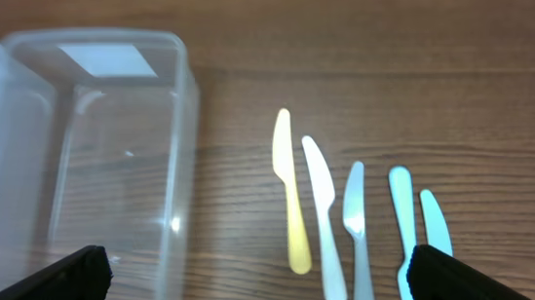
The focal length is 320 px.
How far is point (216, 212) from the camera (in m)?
0.348
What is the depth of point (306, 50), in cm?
38.1
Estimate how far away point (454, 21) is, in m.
0.370
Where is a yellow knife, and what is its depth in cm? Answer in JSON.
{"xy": [299, 255], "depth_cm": 32.7}
